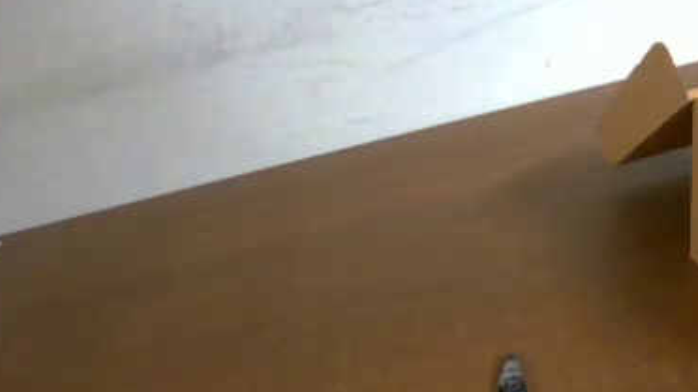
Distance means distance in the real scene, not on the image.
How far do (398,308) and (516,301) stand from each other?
74mm

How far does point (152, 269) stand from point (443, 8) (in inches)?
13.64

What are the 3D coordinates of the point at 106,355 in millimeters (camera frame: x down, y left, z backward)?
(111, 168, -428)

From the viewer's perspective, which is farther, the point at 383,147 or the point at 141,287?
the point at 383,147

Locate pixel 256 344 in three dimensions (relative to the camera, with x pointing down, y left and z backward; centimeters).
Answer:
(9.5, 5.9, -38.9)

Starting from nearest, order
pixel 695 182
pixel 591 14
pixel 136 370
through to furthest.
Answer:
pixel 695 182, pixel 136 370, pixel 591 14

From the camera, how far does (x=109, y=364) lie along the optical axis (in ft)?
1.372

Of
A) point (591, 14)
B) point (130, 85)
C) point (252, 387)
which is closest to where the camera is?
point (252, 387)

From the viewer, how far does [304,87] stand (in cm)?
60.5

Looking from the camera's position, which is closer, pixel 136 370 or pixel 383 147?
pixel 136 370

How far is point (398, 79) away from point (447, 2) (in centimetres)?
8.4

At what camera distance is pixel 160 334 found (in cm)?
43.2

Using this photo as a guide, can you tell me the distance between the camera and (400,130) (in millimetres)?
624

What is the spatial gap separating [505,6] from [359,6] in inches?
5.30

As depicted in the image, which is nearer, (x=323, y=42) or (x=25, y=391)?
(x=25, y=391)

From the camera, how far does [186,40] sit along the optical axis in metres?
0.587

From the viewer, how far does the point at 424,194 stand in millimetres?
499

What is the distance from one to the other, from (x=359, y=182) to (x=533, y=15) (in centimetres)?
22.5

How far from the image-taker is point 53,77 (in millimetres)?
607

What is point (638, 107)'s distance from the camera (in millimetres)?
359

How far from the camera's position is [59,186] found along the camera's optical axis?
66.2 centimetres

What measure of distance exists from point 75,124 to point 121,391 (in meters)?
0.332

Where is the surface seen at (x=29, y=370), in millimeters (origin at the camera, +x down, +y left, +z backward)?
(125, 227, -440)
